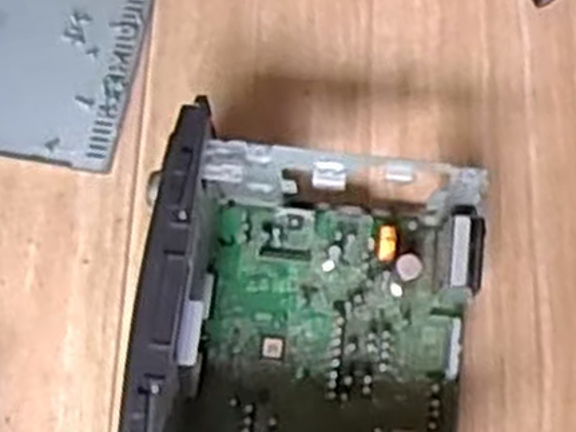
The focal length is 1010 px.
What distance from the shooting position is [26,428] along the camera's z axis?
614 mm

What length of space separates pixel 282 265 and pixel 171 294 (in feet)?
0.398

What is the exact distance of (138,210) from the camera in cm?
64.6

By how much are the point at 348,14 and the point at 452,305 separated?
213 millimetres

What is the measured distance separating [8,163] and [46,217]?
0.044 meters

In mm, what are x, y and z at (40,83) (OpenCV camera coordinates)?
(-161, -87, 674)

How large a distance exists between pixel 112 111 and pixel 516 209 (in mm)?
267

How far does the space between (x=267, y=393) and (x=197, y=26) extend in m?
0.251

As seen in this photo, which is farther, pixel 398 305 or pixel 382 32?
pixel 382 32

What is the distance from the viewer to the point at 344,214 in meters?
0.603

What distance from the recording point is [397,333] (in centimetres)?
59.6

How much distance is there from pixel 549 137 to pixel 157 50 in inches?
10.37

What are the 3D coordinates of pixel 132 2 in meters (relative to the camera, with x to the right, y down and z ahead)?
(-0.103, -0.144, 0.686)

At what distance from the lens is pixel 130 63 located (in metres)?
0.672

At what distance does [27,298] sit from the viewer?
63.5 cm

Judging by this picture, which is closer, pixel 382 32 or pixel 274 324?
pixel 274 324

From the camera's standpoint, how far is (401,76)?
661 mm

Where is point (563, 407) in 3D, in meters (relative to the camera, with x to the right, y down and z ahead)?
(0.163, 0.113, 0.590)

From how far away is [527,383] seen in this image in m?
0.596

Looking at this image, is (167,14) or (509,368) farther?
(167,14)

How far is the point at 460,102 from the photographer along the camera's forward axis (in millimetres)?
651
